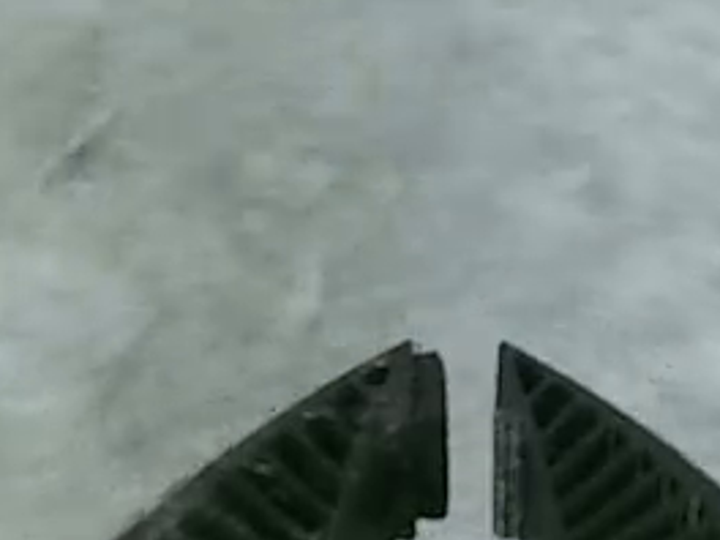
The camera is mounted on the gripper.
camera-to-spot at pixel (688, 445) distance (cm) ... 23.0
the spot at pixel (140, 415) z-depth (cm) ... 24.6
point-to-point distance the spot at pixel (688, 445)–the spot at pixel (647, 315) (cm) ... 2.7
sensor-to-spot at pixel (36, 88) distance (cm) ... 23.5
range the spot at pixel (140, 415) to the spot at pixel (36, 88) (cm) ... 6.4
